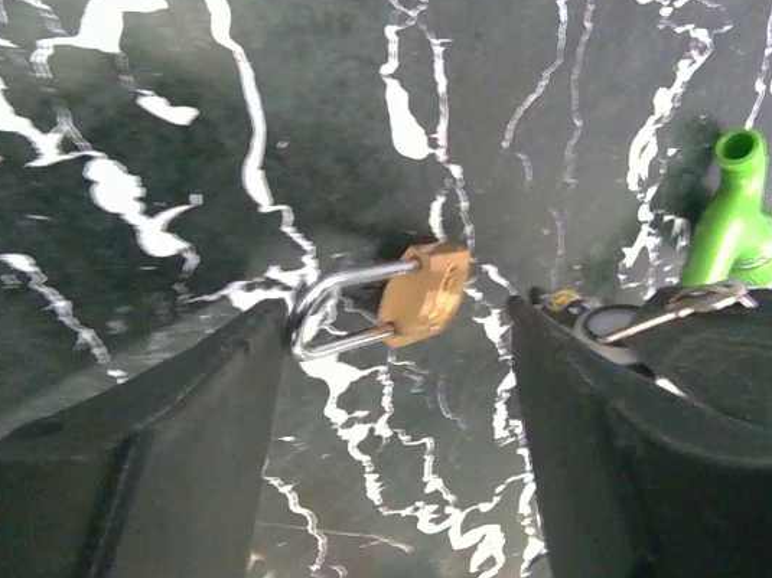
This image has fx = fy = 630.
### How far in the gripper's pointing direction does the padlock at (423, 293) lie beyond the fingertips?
2.3 centimetres

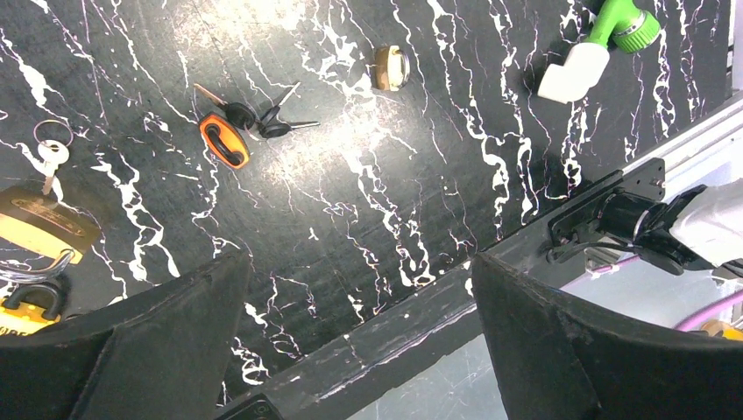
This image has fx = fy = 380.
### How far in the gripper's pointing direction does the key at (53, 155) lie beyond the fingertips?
13.3 centimetres

